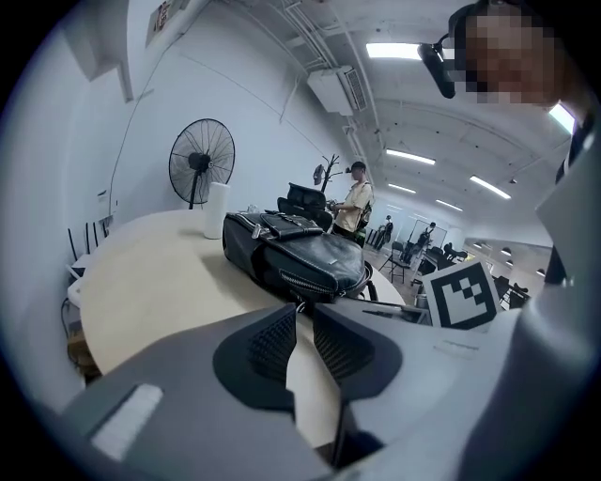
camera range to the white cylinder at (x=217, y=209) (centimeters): 37.1
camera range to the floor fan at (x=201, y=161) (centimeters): 102.0
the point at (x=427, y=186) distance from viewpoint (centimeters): 342.1
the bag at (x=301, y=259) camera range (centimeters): 21.0
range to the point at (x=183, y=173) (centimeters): 97.3
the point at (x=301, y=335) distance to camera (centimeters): 19.0
